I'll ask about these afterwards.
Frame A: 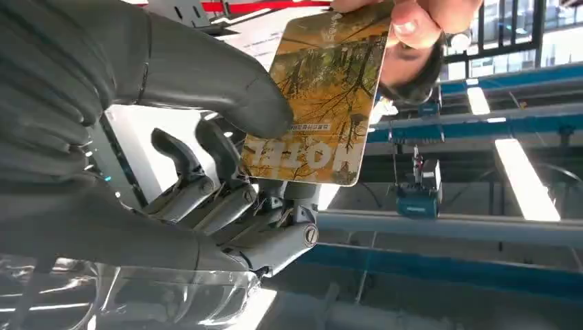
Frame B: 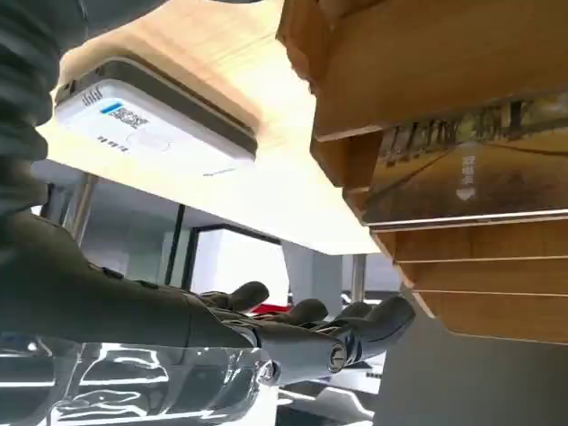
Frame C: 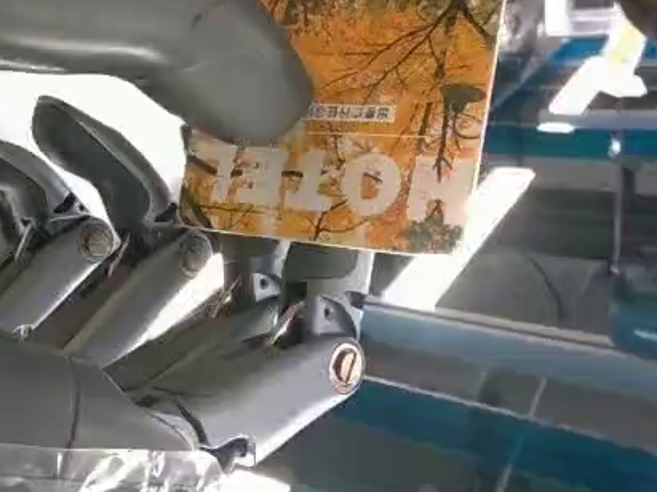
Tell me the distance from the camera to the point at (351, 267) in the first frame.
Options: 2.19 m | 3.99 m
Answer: 2.19 m
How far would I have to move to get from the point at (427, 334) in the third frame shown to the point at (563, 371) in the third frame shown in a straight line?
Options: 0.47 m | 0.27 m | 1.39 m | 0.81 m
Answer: 0.47 m
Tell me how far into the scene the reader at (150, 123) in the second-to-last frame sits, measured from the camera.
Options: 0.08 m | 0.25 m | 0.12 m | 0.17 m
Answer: 0.25 m
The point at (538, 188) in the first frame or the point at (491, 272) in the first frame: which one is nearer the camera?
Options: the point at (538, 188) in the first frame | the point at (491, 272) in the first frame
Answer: the point at (491, 272) in the first frame
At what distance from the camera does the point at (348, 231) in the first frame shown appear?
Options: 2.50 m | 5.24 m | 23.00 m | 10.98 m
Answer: 2.50 m
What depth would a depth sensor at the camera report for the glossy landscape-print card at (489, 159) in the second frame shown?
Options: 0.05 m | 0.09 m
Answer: 0.09 m
